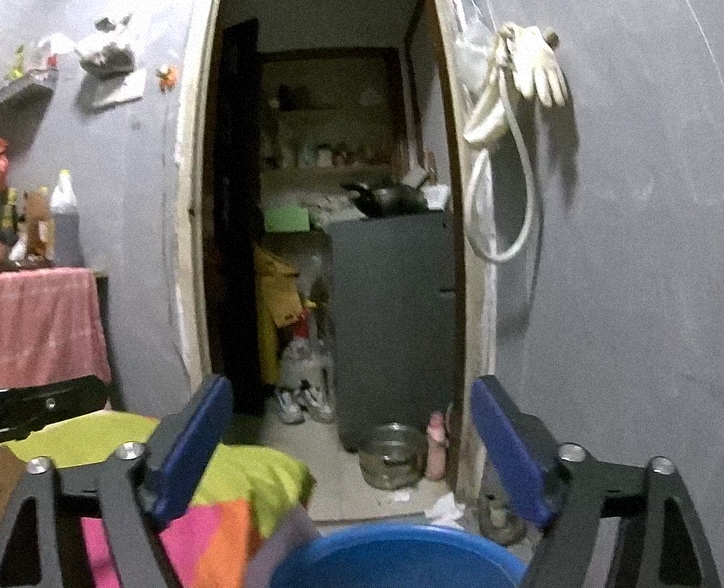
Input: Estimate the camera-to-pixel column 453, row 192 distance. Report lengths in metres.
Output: About 0.93 m
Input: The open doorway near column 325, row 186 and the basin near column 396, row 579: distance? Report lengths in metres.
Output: About 1.98 m
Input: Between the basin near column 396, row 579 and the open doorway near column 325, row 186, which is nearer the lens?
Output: The basin
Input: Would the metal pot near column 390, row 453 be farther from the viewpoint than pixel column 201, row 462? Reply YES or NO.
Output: YES
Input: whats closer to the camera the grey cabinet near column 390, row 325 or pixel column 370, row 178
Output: The grey cabinet near column 390, row 325
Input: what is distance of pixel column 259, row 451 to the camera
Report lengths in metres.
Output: About 0.39 m
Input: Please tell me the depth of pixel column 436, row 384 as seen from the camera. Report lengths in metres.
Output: About 1.23 m
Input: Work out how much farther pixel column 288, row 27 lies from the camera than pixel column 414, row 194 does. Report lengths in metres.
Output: About 0.23 m
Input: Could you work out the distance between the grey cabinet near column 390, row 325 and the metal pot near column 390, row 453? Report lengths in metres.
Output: About 0.43 m
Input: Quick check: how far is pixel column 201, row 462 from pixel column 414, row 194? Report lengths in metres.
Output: About 1.40 m
